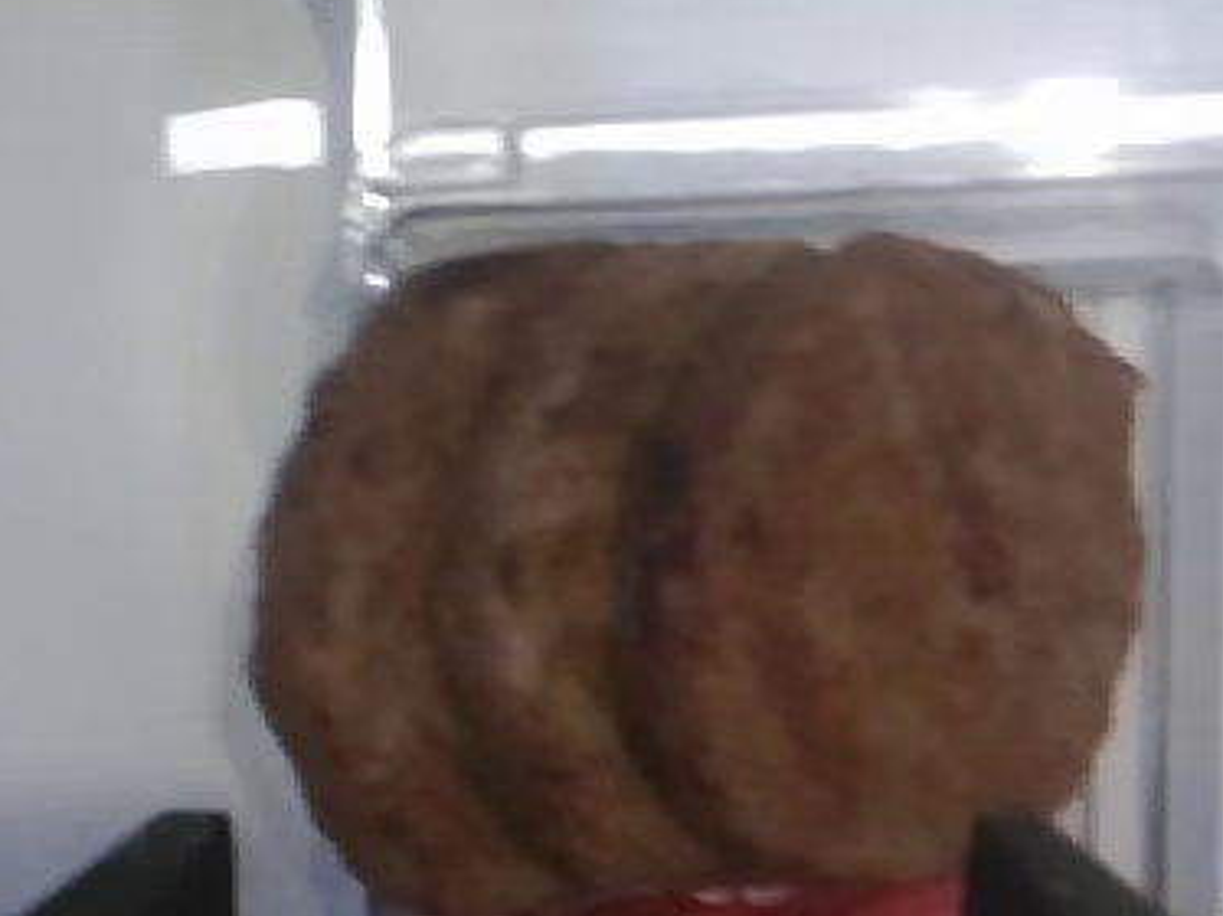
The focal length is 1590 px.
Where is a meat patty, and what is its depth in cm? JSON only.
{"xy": [344, 672], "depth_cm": 18.3}
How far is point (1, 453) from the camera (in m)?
0.247
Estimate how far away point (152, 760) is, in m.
0.251
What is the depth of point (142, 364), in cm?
24.5
